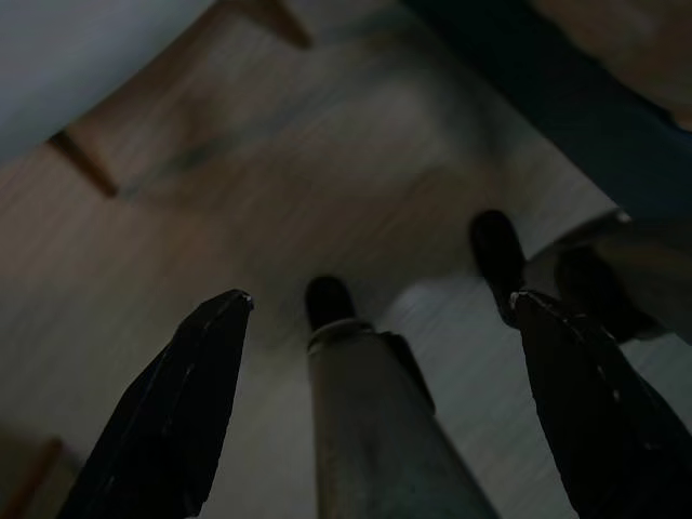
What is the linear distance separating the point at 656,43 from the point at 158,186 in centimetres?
60.9

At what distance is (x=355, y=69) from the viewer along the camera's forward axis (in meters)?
0.638

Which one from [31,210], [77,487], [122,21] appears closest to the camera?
[77,487]

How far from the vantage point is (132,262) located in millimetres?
643

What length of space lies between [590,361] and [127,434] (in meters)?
0.077

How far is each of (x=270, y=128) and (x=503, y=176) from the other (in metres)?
0.358

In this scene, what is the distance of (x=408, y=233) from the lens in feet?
2.184

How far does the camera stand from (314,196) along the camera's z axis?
25.65 inches

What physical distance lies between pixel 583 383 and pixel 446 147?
2.015 ft

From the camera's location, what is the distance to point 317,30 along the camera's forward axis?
24.86 inches

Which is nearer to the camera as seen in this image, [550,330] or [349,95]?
[550,330]

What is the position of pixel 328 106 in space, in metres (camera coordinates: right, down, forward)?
(-0.027, -0.214, 0.640)

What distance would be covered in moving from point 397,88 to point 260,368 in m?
0.471

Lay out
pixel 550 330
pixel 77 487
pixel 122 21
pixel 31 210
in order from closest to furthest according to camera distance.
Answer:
pixel 77 487
pixel 550 330
pixel 122 21
pixel 31 210

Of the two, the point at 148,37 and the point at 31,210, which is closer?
the point at 148,37

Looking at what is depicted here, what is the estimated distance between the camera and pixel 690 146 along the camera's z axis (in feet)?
1.586

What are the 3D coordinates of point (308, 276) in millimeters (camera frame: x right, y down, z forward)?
(-58, 35, 663)

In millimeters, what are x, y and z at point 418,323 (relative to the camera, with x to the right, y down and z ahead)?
(113, 111, 682)

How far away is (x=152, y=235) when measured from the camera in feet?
2.104

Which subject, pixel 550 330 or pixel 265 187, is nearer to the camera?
pixel 550 330

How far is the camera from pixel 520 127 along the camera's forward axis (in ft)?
2.171

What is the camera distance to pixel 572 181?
67.5cm

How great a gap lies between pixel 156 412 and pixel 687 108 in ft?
1.786
